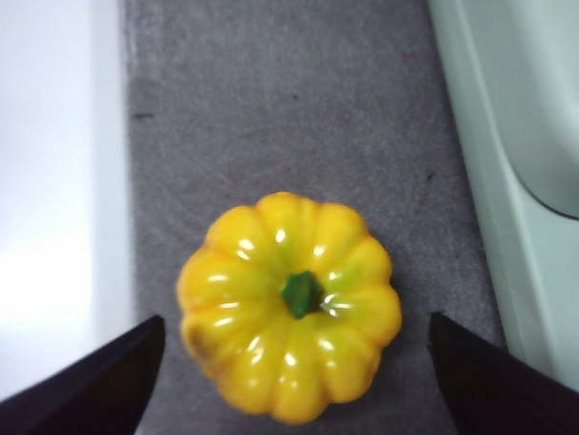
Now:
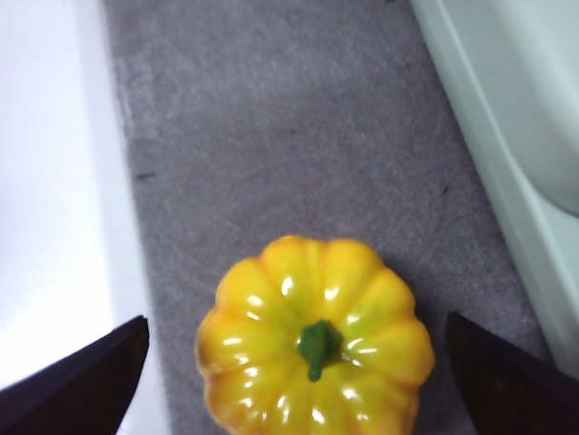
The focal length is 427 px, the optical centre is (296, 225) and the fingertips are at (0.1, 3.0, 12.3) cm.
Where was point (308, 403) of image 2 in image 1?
[283, 343]
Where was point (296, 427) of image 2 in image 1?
[268, 365]
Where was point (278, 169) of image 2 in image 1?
[276, 131]
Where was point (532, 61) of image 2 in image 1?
[535, 61]
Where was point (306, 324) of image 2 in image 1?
[292, 272]
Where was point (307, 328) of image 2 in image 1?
[293, 276]
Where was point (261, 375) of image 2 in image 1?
[242, 313]
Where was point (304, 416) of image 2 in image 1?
[277, 355]
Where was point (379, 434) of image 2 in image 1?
[343, 382]
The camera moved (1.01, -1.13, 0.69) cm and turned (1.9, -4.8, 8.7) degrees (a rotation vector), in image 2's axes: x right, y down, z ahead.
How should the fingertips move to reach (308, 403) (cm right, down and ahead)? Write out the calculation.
Match in image 1: (283, 343)
Lens distortion: small
Corrected for the turn = (283, 343) rotated by (-1.9, 4.8, -8.7) degrees = (338, 357)
Shift in y = 357 - 403 = -46 px
Pixels from centre = 357 - 225 = 132 px
Depth = (focal length · move down - pixels from centre · move ahead) / shift = (427 · (-1.13) - 132 · 0.69) / (-46) = (-482.51 - 91.08) / (-46) = -573.59 / (-46) = 12.5 cm
Right of the camera = (x - centre x) · depth / focal length = (308 - 296) · 12.5 / 427 = 0.4 cm
Down from the camera = (y - centre y) · depth / focal length = (403 - 225) · 12.5 / 427 = 5.2 cm
Offset = (right, down, depth) - fingertips = (0.4, 5.2, 12.5) - (0.1, 3.0, 12.3) = (0.3, 2.2, 0.2) cm
Would closing now pinch that exact spot? no
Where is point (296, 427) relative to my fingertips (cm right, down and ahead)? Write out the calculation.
Match in image 1: (268, 365)
Lens distortion: small
Corrected for the turn = (268, 365) rotated by (-1.9, 4.8, -8.7) degrees = (326, 381)
Shift in y = 381 - 427 = -46 px
Pixels from centre = 381 - 225 = 156 px
Depth = (focal length · move down - pixels from centre · move ahead) / shift = (427 · (-1.13) - 156 · 0.69) / (-46) = (-482.51 - 107.64) / (-46) = -590.15 / (-46) = 12.8 cm
Right of the camera = (x - centre x) · depth / focal length = (296 - 296) · 12.8 / 427 = 0.0 cm
Down from the camera = (y - centre y) · depth / focal length = (427 - 225) · 12.8 / 427 = 6.1 cm
Offset = (right, down, depth) - fingertips = (0.0, 6.1, 12.8) - (0.1, 3.0, 12.3) = (-0.1, 3.1, 0.5) cm
Would closing now pinch that exact spot? no
